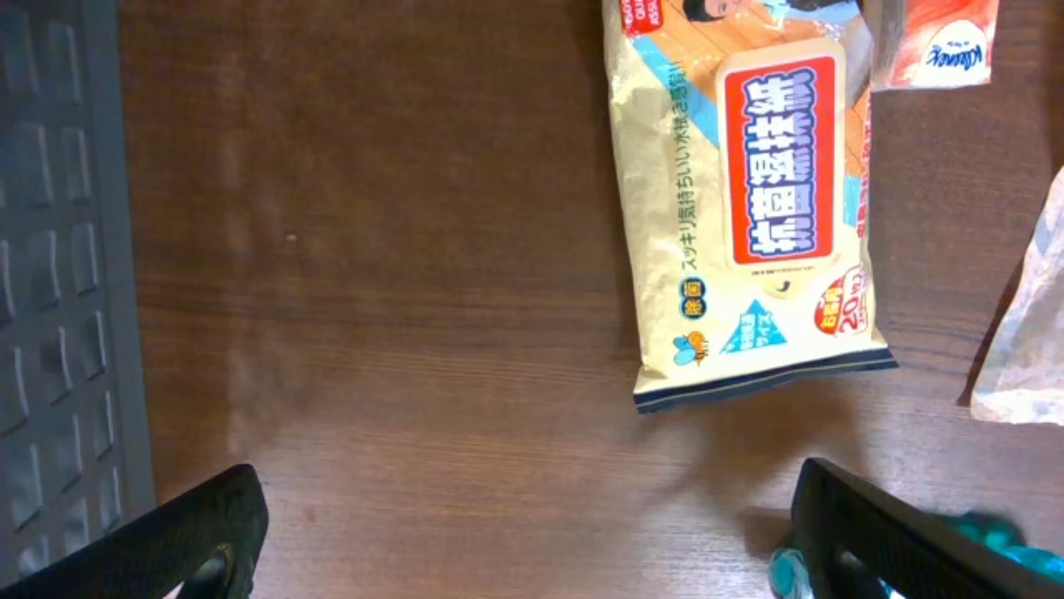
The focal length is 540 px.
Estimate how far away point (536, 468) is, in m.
0.306
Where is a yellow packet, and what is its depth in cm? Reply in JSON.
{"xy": [737, 72], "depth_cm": 22.8}
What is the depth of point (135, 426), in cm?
27.4
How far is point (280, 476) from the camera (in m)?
0.298
